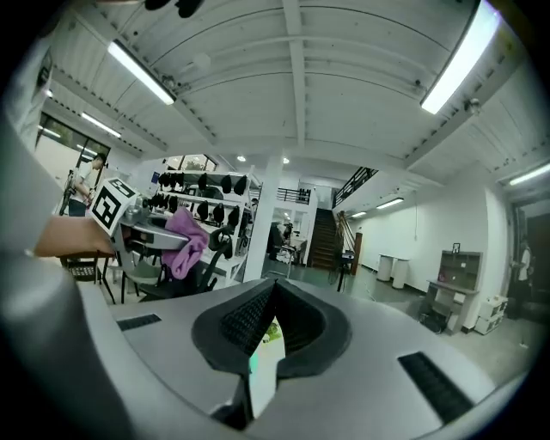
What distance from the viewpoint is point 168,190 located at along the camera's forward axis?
2070 millimetres

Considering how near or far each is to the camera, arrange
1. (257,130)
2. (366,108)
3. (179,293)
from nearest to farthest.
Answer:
(179,293)
(366,108)
(257,130)

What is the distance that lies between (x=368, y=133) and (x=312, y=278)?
9.752 feet

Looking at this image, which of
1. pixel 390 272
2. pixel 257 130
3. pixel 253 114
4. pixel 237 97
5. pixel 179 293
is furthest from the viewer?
pixel 390 272

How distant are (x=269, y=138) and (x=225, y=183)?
52.71 inches

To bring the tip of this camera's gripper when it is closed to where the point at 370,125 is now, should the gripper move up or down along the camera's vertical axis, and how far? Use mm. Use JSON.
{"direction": "up", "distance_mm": 1369}

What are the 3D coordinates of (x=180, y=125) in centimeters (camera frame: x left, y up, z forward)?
(205.4, 194.6, 210.5)

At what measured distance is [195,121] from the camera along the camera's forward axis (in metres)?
1.907

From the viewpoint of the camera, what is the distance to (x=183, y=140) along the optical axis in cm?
271.5

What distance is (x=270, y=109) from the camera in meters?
1.661

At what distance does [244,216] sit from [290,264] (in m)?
1.110

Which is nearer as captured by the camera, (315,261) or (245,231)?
(245,231)

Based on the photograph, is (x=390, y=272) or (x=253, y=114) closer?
(x=253, y=114)

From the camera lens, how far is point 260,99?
1.484m

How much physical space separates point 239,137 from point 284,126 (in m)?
1.054

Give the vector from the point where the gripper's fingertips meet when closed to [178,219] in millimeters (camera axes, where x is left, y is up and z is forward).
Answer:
(186, 44, 116)

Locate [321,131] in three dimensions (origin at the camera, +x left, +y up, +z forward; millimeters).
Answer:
(-754, 1392, 1878)

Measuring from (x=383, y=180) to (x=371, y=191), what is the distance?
0.781 m

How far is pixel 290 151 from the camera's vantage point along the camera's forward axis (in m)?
2.252

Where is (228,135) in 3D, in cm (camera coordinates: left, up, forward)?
(103.0, 171.5, 245.7)

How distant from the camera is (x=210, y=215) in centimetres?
181.8

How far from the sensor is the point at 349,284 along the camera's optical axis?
2.603 m

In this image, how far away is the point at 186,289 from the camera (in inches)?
40.10

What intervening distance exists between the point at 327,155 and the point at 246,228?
1872 mm

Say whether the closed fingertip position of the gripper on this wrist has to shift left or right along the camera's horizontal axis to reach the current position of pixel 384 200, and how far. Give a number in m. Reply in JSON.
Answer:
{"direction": "right", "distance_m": 3.730}

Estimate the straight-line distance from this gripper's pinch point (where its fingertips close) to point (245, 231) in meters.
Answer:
1.668

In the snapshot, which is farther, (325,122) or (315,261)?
(315,261)
